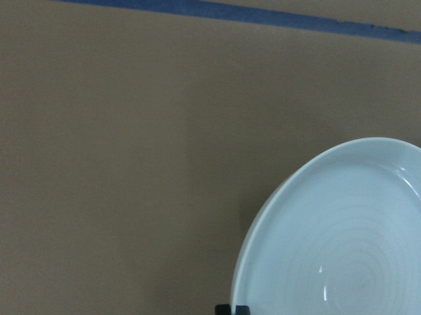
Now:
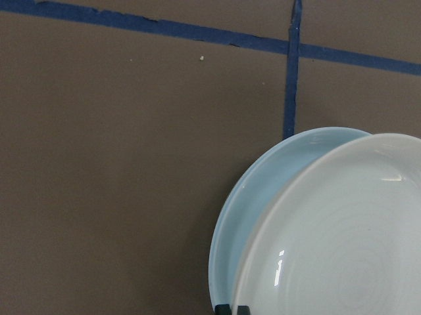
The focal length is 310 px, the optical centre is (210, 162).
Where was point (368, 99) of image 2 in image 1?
out of view
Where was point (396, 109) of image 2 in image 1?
out of view
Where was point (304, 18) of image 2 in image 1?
out of view
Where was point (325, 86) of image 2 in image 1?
out of view
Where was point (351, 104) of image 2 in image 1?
out of view
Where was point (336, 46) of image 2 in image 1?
out of view
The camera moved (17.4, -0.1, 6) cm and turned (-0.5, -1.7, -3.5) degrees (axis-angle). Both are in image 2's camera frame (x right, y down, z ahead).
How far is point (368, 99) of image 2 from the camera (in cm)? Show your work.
Match in image 1: out of view, so can't triangulate
Depth ≈ 26.6 cm
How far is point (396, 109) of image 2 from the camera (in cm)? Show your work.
Match in image 1: out of view, so can't triangulate
Depth ≈ 27.5 cm
